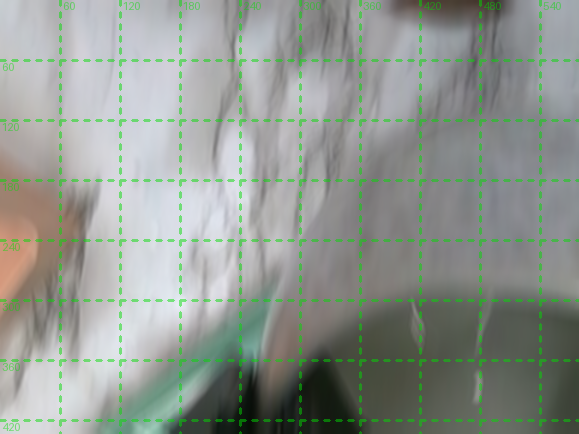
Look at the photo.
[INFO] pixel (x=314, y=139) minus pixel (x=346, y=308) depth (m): 0.178
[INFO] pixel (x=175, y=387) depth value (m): 0.300
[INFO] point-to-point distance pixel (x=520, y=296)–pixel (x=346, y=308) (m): 0.025
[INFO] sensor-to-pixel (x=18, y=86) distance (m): 0.297
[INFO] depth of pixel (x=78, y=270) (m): 0.306
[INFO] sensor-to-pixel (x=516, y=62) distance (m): 0.279
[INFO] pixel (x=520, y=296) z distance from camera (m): 0.101
